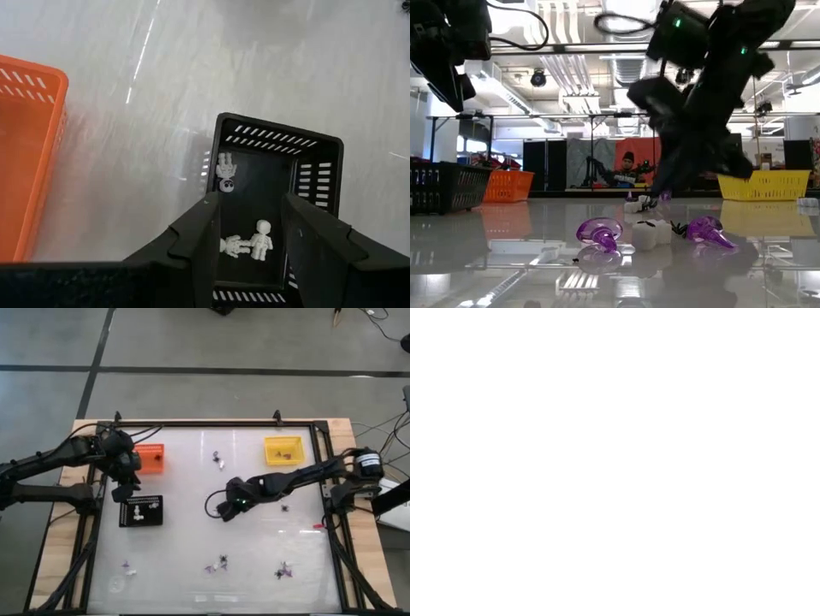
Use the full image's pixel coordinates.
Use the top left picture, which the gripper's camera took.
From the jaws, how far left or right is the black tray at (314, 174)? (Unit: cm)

right 7.0 centimetres

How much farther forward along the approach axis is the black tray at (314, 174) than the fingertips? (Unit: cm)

~13.6 centimetres

